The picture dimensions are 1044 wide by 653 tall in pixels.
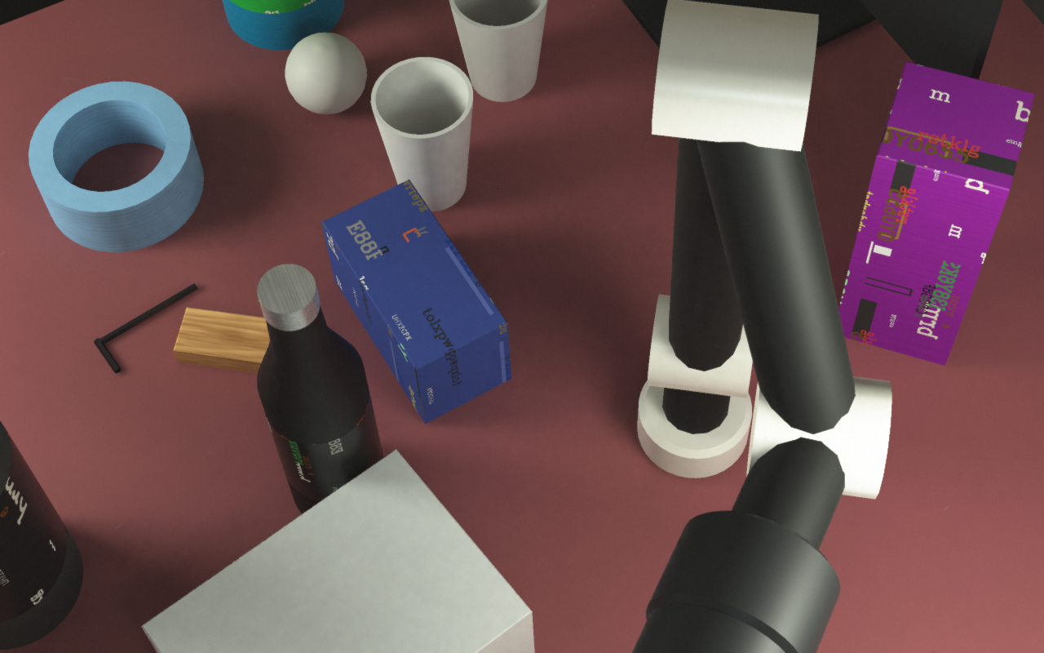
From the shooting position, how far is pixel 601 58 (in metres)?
1.250

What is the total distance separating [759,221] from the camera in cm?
69.0

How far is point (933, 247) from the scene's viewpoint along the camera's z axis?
3.322ft

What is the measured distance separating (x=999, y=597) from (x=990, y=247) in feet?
0.819

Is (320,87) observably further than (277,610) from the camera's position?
Yes

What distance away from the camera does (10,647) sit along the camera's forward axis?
1032 mm

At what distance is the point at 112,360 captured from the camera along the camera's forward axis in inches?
44.43

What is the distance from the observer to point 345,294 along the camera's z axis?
1.145 metres

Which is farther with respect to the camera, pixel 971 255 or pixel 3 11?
pixel 3 11

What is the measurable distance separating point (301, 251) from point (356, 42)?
18.3 cm

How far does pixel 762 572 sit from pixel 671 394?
0.334 m

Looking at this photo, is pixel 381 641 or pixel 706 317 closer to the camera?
pixel 706 317

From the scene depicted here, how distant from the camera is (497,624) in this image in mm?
953

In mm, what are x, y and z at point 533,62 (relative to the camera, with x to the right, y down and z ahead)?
(8, -183, 1206)

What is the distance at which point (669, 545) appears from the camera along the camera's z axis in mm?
1056

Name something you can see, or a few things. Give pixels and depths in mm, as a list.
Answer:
- cup [425, 110]: 1168 mm

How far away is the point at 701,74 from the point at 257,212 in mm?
596

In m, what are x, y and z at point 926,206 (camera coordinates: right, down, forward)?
(0.229, -0.068, 0.983)
